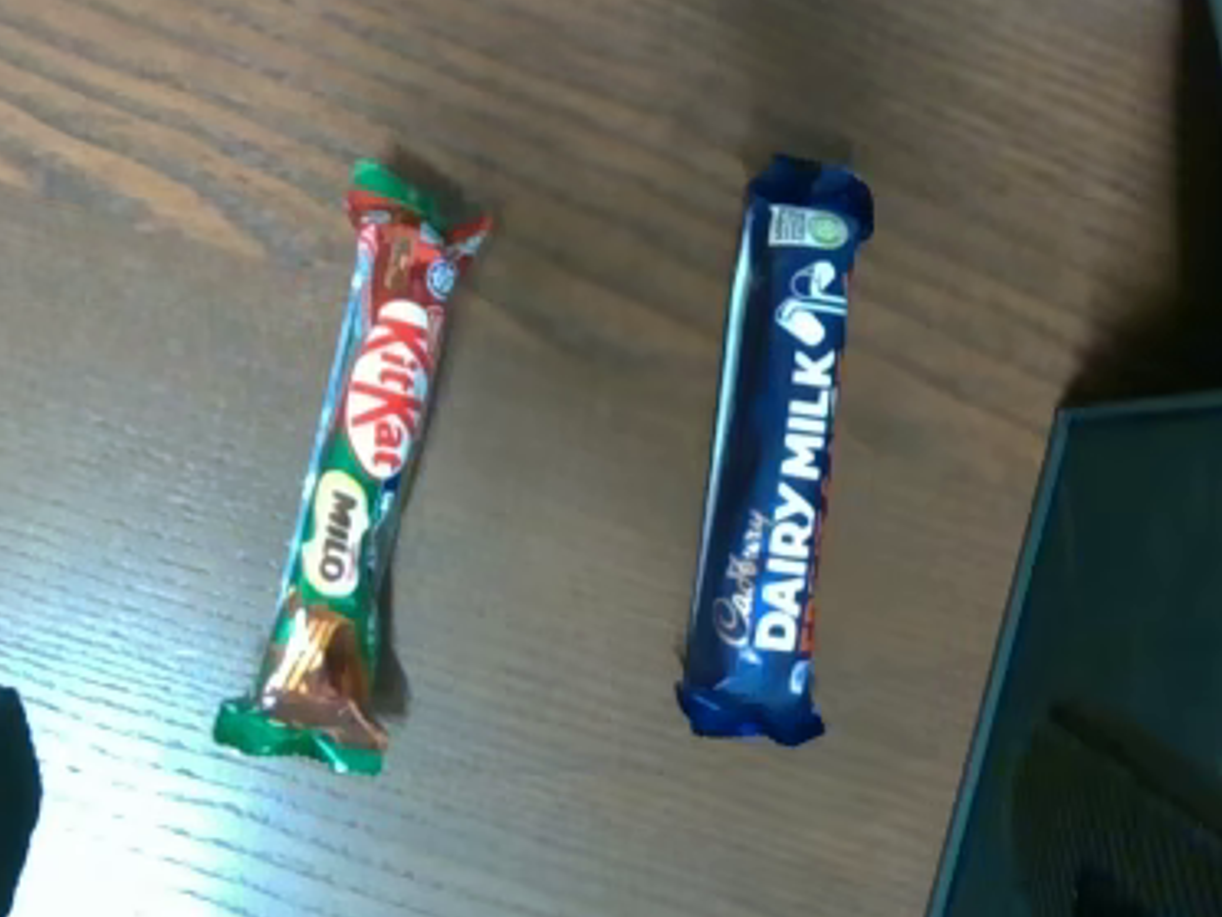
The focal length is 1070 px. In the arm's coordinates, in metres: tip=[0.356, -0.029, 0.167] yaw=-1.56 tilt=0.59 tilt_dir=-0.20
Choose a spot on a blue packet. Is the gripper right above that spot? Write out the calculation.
Blue packet: pixel (744, 691)
Going straight down, the gripper lands at: (413, 582)
Offset right in the picture ≈ 0.079 m
Offset up in the picture ≈ -0.024 m
Picture right, in the arm's axes = (cos(yaw), sin(yaw)) = (cos(-1.56), sin(-1.56)) = (0.011, -1.000)
Picture up, in the arm's axes = (-sin(yaw), cos(yaw)) = (1.000, 0.011)
Move = offset right × picture right + offset up × picture up = 0.079 × (0.011, -1.000) + (-0.024) × (1.000, 0.011) = (-0.023, -0.079) m
New position = tip + move = (0.356, -0.029) + (-0.023, -0.079) = (0.333, -0.108) m
Distance to move = √((-0.023)² + (-0.079)²) = 0.082 m
Lined up (within 0.02 m)? 0.082 ≥ 0.02, so no
